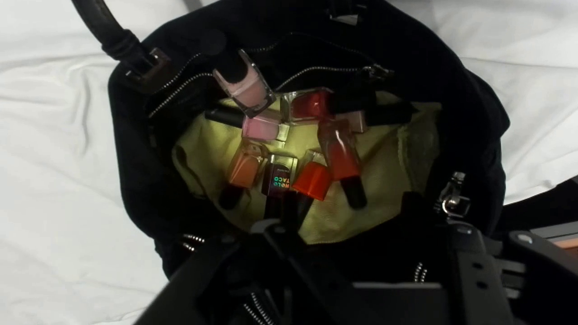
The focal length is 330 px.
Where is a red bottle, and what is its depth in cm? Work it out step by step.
Location: (336, 138)
Endpoints: (330, 120), (357, 208)
Size in pixels = sqrt((357 - 330)^2 + (208 - 120)^2) = 92 px
Physical size: about 8.3 cm
Depth = focal length * physical size / size in pixels = 330 * 8.3 / 92 = 29.8 cm
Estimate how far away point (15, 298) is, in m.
0.514
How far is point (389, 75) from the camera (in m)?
0.207
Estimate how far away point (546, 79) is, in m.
0.310
